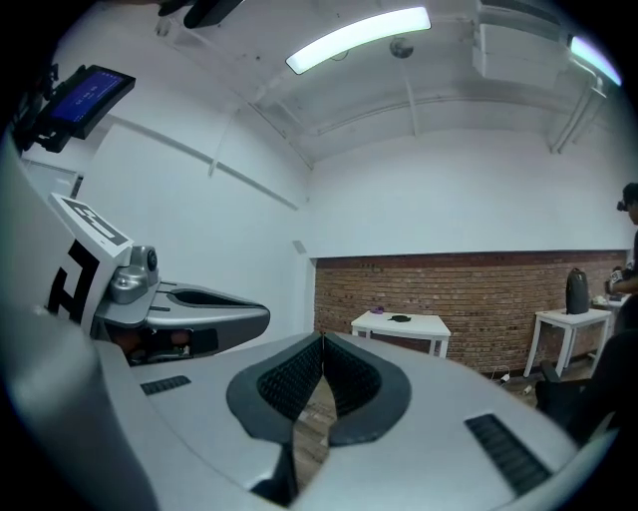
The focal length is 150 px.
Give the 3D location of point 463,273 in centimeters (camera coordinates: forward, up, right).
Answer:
(128.2, -15.9, 151.8)

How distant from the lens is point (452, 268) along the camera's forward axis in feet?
4.44

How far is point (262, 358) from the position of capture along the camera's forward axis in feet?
0.23

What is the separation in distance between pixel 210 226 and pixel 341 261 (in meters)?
1.58

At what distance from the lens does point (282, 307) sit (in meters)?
1.89

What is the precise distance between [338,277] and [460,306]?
1.51 metres

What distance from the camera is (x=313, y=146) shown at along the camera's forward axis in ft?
6.74

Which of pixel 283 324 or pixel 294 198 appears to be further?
pixel 294 198

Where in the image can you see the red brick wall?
(478, 289)

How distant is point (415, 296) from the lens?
4.992 feet

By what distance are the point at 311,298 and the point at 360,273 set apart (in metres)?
0.80

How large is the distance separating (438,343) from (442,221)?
1339 mm

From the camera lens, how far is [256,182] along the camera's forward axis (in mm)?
1532

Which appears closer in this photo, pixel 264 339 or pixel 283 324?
pixel 264 339

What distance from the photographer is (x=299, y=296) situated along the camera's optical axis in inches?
81.32

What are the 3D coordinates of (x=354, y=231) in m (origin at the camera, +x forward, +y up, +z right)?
(1.851, 0.355, 0.394)

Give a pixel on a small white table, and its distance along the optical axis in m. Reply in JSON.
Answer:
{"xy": [424, 326], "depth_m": 1.088}

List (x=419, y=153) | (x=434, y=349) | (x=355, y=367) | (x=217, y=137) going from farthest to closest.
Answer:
(x=419, y=153) → (x=434, y=349) → (x=217, y=137) → (x=355, y=367)

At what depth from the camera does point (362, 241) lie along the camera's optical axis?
5.850 feet
